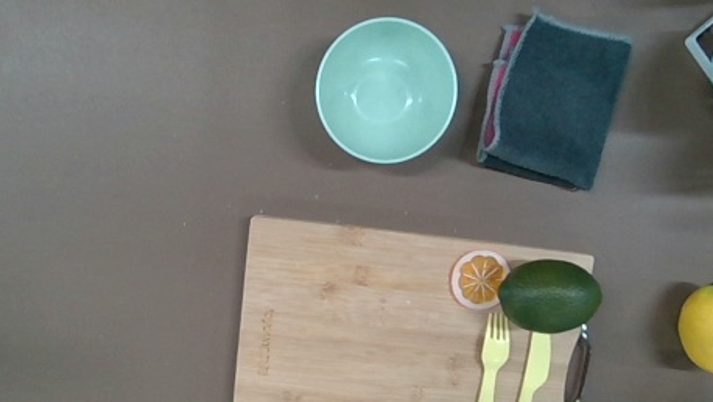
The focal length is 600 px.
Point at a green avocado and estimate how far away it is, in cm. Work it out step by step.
Pixel: (550, 296)
Edges: (498, 296), (601, 296)
Size in pixels = 601 - 498 = 103 px
True size: about 8.5 cm
Depth = focal length * true size / size in pixels = 600 * 8.5 / 103 = 49.5 cm
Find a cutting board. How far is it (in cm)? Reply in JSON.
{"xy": [360, 371], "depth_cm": 59.3}
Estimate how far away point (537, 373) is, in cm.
58.7
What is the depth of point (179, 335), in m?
0.604
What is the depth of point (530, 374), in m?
0.588
